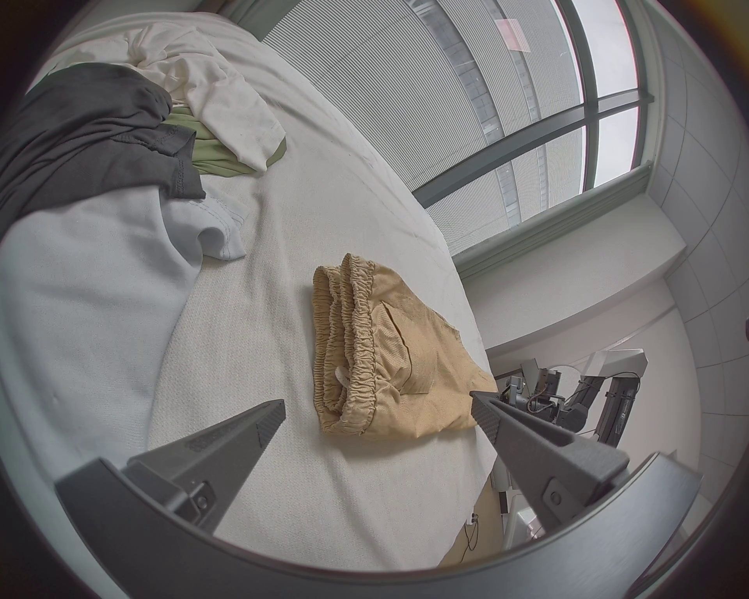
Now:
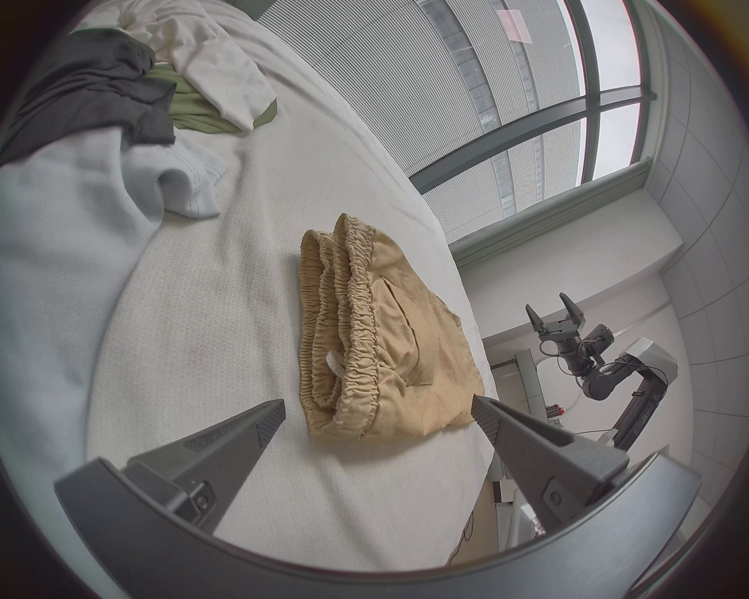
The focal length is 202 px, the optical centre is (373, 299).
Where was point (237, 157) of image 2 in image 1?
[255, 200]
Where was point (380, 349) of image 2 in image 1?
[378, 365]
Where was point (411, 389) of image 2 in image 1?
[406, 397]
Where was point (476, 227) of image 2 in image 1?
[481, 237]
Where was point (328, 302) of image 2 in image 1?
[336, 327]
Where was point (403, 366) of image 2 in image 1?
[397, 378]
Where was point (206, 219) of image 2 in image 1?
[235, 260]
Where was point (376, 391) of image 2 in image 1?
[373, 398]
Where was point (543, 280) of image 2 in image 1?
[547, 289]
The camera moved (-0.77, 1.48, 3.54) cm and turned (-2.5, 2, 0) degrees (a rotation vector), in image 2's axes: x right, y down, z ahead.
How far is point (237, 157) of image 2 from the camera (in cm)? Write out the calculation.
Match in image 1: (255, 200)
Lens distortion: too large to triangulate
Estimated depth ≈ 13.4 cm
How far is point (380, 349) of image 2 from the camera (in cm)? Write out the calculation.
Match in image 1: (378, 365)
Lens distortion: small
Without the rotation = (378, 365) rotated by (2.5, -2, 0) degrees = (371, 355)
Parallax in x = 371 - 380 = -9 px, too small to triangulate
Estimated depth ≈ 13.5 cm
